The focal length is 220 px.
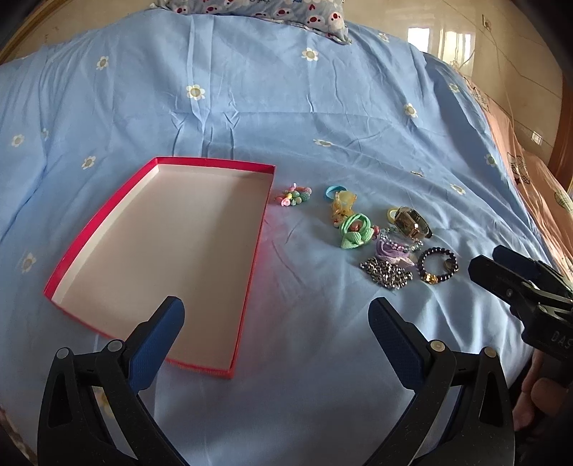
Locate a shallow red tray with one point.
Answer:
(245, 280)

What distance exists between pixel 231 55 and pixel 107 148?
39.4cm

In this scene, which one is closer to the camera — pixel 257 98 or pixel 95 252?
pixel 95 252

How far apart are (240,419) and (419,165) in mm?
577

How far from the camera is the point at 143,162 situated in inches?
15.71

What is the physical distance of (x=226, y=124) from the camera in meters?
0.461

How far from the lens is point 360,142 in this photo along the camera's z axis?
1.499 feet

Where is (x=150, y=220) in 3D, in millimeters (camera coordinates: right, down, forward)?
(-161, -19, 251)

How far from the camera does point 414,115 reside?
47.9 centimetres

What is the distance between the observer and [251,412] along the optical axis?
0.117 meters

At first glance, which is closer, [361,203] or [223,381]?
[223,381]

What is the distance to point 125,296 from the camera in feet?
0.567

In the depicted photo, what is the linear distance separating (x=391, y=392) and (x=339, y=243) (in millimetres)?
169

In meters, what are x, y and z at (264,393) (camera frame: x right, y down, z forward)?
(-0.008, 0.113, 0.129)

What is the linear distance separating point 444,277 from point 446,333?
79 mm

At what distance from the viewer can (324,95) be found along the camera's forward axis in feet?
1.580

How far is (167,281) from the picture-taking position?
0.195 m

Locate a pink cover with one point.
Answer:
[537,200]
